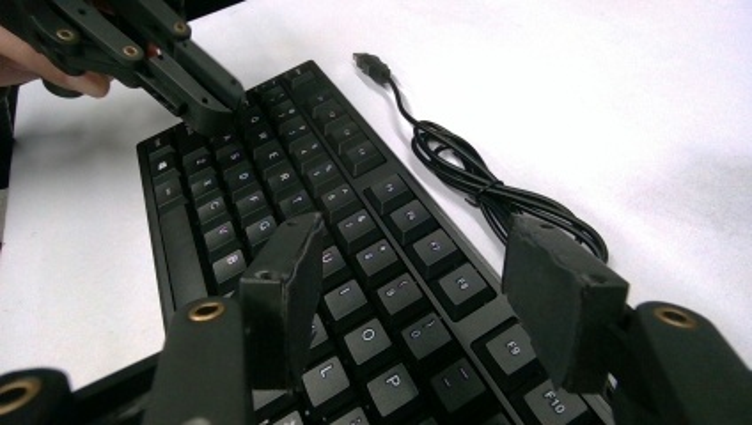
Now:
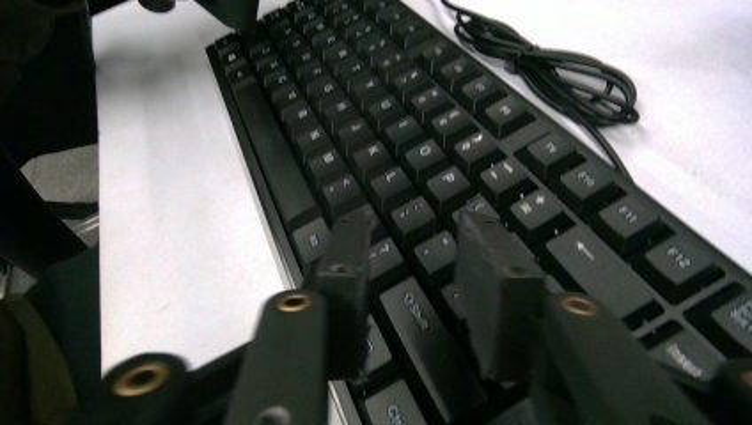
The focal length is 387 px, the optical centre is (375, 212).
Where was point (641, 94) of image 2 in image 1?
[611, 247]
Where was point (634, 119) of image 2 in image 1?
hidden
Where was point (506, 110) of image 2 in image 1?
[463, 283]
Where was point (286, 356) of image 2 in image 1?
on the gripper
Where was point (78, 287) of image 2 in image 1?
out of view
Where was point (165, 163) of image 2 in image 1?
[76, 297]
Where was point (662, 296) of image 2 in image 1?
out of view
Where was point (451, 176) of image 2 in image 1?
[397, 377]
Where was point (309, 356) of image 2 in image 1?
on the gripper
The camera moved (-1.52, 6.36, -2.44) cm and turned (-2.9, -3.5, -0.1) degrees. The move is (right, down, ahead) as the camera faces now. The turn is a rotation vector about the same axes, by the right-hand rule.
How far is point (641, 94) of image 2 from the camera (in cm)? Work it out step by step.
Match in image 1: (611, 247)
Lens distortion: small
Corrected for the turn = (611, 247) rotated by (2.9, 3.5, 0.1) degrees = (644, 229)
Shift in y = 229 - 94 = 135 px
Pixels from centre = 229 - 212 = 17 px
Depth = (focal length * move down - pixels from centre * move ahead) / shift = (387 * 6.36 - 17 * (-2.44)) / 135 = (2461.32 - (-41.48)) / 135 = 2502.8 / 135 = 18.5 cm
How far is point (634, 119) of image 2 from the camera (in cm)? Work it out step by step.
Match in image 1: hidden, so can't triangulate
Estimated depth ≈ 16.6 cm
